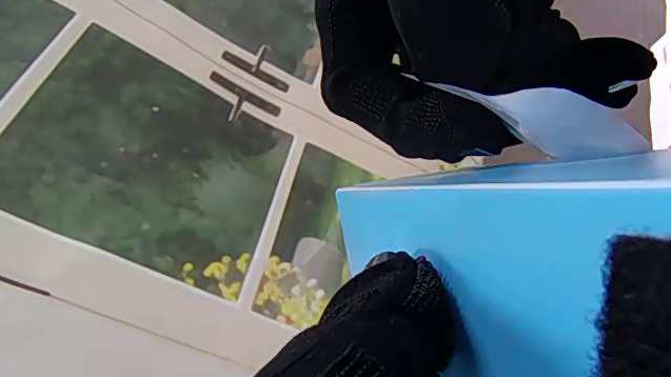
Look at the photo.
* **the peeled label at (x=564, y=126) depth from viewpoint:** 0.141 metres
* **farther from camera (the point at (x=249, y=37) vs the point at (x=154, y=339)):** the point at (x=249, y=37)
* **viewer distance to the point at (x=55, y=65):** 0.524 metres
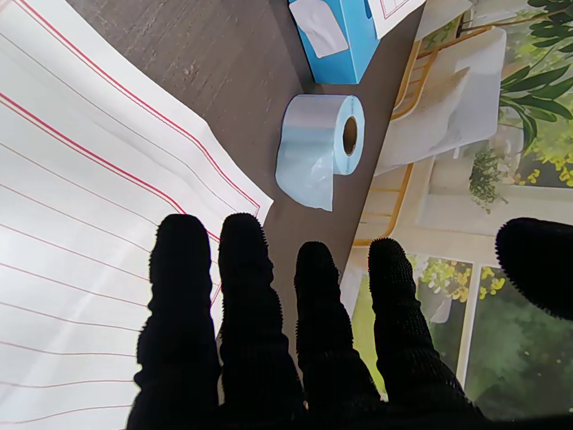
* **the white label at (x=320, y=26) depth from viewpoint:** 0.334 metres
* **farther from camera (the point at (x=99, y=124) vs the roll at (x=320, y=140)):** the roll at (x=320, y=140)
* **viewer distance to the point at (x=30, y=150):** 0.173 metres
